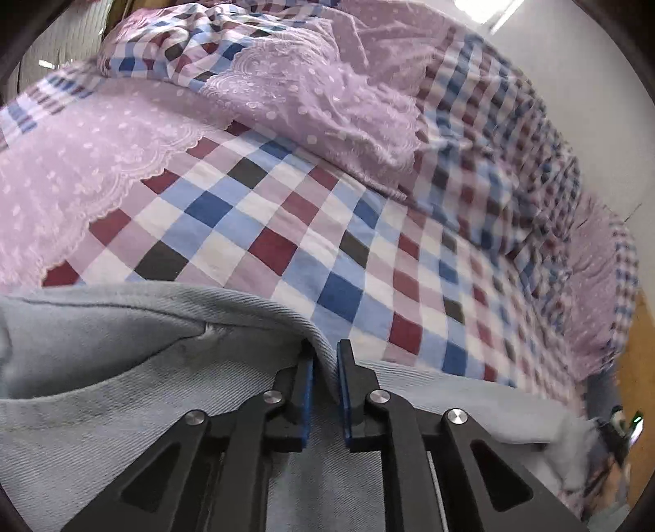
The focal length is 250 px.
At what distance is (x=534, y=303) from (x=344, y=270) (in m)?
0.428

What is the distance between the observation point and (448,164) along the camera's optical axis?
278 mm

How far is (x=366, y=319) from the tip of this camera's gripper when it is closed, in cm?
4.1

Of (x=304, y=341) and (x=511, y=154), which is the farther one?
(x=511, y=154)

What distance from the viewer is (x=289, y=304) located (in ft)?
0.454

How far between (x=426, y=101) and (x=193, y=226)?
402 mm

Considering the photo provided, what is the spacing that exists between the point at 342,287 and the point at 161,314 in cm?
10.8

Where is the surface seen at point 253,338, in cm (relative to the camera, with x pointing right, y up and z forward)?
(-3.1, -2.5, 10.9)

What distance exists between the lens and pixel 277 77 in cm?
19.2

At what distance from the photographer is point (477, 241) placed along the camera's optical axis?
30.7 centimetres

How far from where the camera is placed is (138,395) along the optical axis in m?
0.077

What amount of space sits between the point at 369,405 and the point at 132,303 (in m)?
0.101

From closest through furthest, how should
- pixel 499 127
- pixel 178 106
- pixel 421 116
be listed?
pixel 178 106
pixel 421 116
pixel 499 127

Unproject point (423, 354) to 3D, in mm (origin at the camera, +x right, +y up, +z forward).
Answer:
(72, -50, 164)

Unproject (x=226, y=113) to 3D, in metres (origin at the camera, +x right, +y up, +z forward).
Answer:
(-0.093, 0.165, 0.191)

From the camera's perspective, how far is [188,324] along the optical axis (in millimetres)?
98

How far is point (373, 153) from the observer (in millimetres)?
232

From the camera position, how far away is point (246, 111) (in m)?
0.191

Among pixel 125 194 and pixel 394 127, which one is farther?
pixel 394 127

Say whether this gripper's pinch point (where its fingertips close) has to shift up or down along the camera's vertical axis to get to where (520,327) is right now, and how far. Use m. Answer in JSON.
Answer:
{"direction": "down", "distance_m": 0.031}

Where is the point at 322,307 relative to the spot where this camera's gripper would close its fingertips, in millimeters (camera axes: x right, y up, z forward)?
(0, 21, 17)

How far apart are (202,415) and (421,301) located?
0.176m

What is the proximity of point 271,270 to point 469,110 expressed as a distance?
1.488ft

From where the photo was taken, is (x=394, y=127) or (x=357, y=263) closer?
(x=357, y=263)

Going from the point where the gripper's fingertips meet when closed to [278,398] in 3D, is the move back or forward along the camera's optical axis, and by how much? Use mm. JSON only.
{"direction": "back", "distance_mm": 55}

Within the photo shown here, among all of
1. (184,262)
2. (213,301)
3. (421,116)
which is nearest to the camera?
(213,301)

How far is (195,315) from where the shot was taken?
99mm
